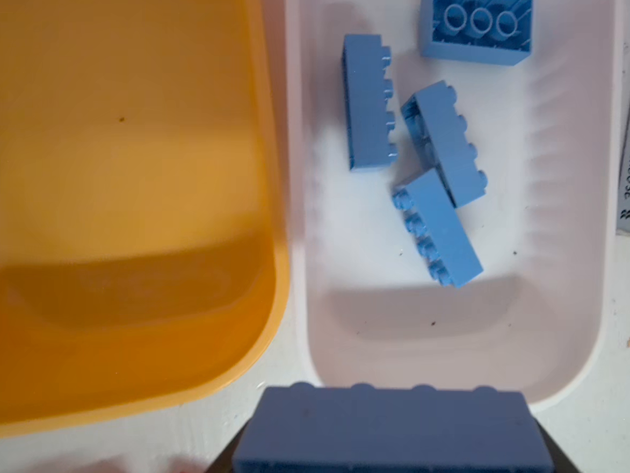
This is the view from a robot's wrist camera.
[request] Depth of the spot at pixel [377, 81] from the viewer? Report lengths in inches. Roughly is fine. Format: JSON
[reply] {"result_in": 7}
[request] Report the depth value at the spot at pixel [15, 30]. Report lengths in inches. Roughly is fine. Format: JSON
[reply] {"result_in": 8}
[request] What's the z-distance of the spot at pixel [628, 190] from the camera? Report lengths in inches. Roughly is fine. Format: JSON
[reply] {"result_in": 8}
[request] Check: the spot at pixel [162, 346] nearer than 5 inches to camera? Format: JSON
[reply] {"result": false}
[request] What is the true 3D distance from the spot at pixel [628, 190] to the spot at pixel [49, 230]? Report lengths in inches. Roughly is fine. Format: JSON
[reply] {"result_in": 14}
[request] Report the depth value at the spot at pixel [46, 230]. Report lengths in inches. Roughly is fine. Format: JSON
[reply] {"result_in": 9}
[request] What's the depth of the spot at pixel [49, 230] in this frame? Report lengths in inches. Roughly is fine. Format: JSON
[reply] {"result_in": 9}
